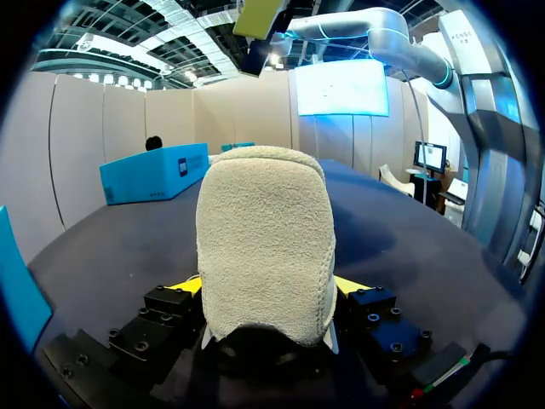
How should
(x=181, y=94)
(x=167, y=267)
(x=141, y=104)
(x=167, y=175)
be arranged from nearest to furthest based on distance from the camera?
(x=167, y=267) → (x=167, y=175) → (x=141, y=104) → (x=181, y=94)

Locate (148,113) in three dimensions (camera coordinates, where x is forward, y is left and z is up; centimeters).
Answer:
(182.7, 171.4, 132.7)

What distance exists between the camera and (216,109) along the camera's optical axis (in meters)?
2.253

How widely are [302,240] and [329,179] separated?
0.534 meters

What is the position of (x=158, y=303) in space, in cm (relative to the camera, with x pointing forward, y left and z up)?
(6.1, 5.0, -4.3)

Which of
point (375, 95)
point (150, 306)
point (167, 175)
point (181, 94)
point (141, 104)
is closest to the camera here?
point (150, 306)

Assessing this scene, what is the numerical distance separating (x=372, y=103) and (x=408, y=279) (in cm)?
186.0

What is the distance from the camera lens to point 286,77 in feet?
6.298

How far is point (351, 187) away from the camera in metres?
0.470

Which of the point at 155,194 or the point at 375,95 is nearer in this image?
the point at 155,194

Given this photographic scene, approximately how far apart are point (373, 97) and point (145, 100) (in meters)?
2.819

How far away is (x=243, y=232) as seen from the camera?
58 mm

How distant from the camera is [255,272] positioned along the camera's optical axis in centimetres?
5.7

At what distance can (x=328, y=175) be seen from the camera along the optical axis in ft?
1.969

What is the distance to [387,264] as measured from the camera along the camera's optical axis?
0.550 feet

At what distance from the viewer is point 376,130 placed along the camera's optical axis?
184.7 cm

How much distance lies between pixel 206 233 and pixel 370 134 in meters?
2.387

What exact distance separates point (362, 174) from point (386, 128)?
1.867 meters

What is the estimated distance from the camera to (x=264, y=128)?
2.238 metres

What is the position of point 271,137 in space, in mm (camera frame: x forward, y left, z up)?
(2268, 0, 944)

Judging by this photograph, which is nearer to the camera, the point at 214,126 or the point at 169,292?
the point at 169,292

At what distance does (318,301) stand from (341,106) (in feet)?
6.561

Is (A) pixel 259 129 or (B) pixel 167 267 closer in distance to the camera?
(B) pixel 167 267
